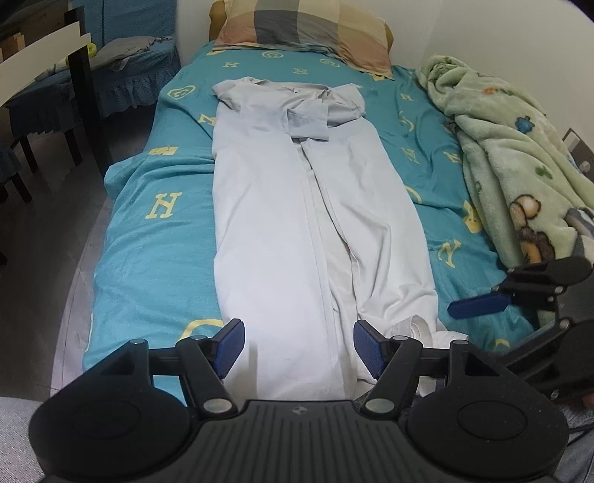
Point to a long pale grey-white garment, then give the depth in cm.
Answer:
[304,207], 32.4 cm

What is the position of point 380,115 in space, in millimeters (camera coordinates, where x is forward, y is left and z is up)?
(586, -195, 349)

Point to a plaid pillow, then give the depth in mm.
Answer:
(304, 29), 783 mm

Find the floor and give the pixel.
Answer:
(44, 237)

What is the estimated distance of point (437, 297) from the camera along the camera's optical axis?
10.63 inches

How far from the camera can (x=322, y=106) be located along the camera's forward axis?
452 millimetres

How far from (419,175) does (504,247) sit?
0.205m

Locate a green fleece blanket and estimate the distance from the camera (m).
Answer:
[512, 163], 0.370 m

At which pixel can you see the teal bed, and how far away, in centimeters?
[148,230], 30.1 centimeters

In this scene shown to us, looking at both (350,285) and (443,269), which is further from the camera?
(443,269)

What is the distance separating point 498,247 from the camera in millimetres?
385

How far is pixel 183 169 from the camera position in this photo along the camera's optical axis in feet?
1.167

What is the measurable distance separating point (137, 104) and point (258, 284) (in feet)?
3.343

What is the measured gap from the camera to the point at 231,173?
33.1cm

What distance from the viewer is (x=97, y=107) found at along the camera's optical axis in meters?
0.568

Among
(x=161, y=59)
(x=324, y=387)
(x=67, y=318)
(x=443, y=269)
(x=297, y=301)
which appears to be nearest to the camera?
(x=324, y=387)

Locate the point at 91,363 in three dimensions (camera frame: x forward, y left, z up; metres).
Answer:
(0.219, 0.223, -0.110)

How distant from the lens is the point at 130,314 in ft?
0.807

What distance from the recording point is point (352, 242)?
11.98 inches

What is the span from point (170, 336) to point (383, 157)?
0.398 m

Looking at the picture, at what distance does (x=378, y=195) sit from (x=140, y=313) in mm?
324

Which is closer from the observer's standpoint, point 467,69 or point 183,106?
point 183,106
